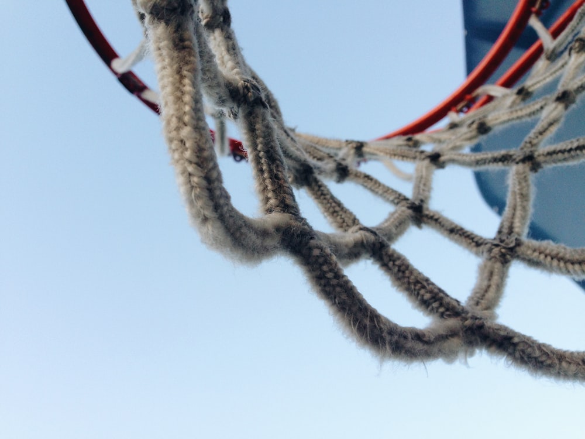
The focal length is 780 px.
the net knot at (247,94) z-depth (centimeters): 33.9
